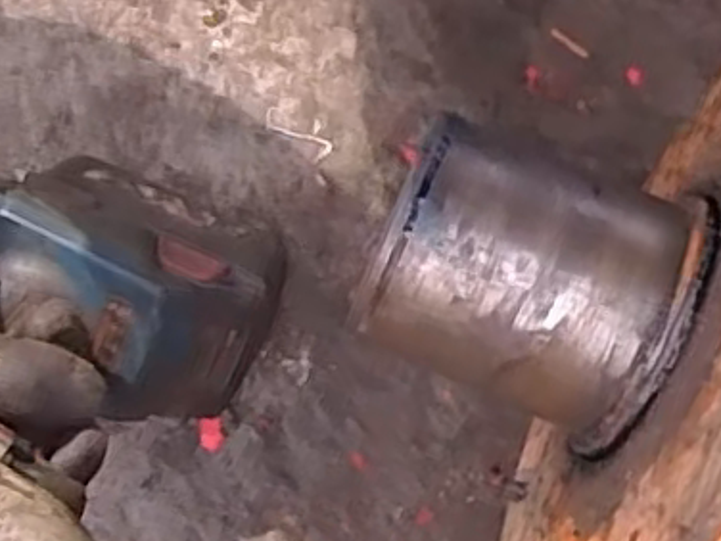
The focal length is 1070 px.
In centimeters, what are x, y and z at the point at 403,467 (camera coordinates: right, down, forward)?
(1.9, 9.3, 51.2)

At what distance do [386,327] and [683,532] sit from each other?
0.103 metres

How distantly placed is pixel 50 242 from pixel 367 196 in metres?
0.182

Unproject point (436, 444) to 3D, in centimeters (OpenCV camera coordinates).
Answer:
(3.5, 8.2, 51.7)

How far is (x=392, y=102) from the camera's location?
553mm

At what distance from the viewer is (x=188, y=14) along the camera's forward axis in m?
0.551

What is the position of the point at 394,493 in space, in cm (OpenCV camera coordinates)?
(1.4, 10.4, 50.8)

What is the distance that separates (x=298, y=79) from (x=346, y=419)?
0.571 ft

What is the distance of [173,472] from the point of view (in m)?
0.496

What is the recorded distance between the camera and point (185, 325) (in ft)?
1.379

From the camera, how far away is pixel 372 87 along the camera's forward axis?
553 millimetres

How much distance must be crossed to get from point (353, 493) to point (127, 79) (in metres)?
0.235

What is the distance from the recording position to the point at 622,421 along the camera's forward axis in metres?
0.307

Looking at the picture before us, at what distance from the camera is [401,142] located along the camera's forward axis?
54.8cm

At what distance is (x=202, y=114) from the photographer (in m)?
0.538

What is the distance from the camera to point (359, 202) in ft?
1.767

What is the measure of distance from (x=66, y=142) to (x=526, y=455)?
27.3 centimetres
